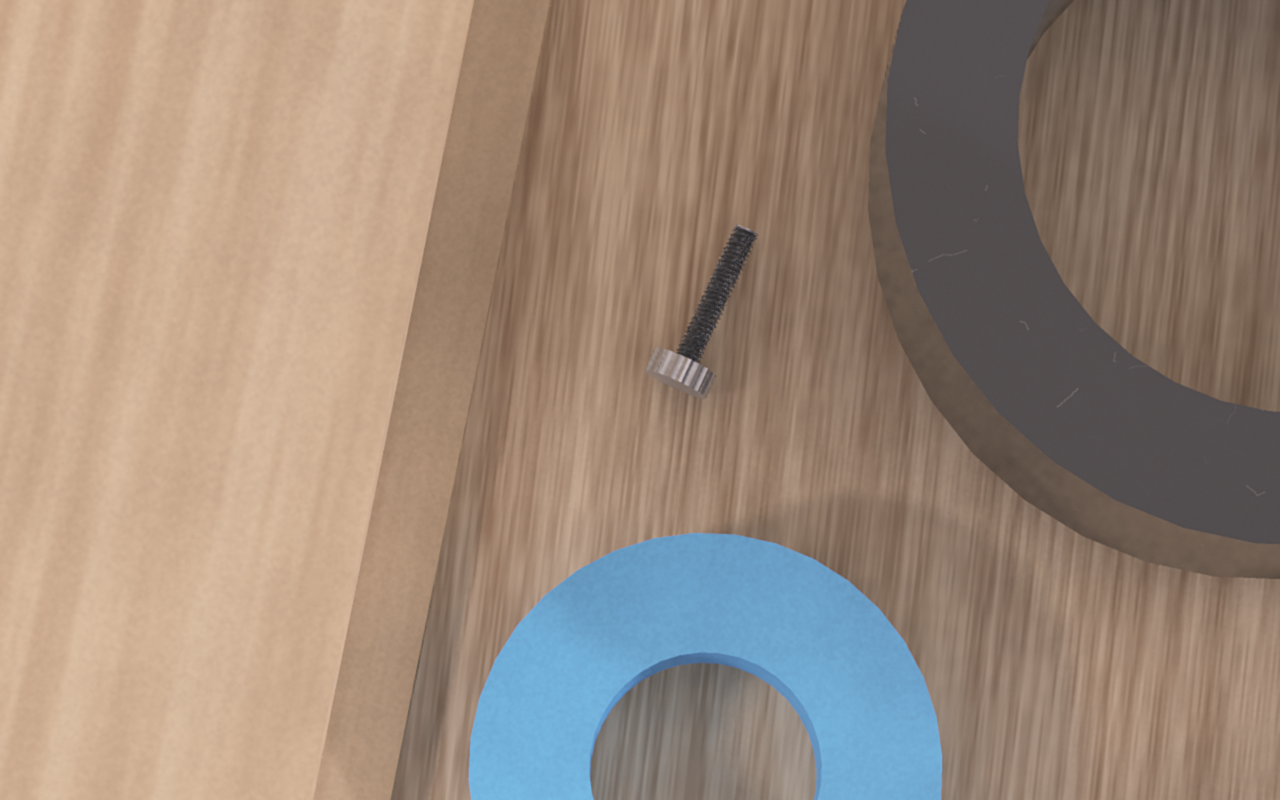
[request] Are the camera and point (919, 779) separated by more than 900 millimetres?
[reply] nope
[request] which one is more distant point (348, 14) or the bolt seen at (703, 322)
[reply] bolt seen at (703, 322)
[request] If you measured straight from the bolt seen at (703, 322) to point (1251, 198) with a ruler, what would you get (millimetres)? No need to be exact. Digits only.
[reply] 81
[request] Given point (1251, 198) and point (201, 35), return the one closer to the camera.
[reply] point (201, 35)
[request] Work out how far point (453, 311) is from the camera's viewpoint. [millimetres] No need to be exact. Digits only.
[reply] 728
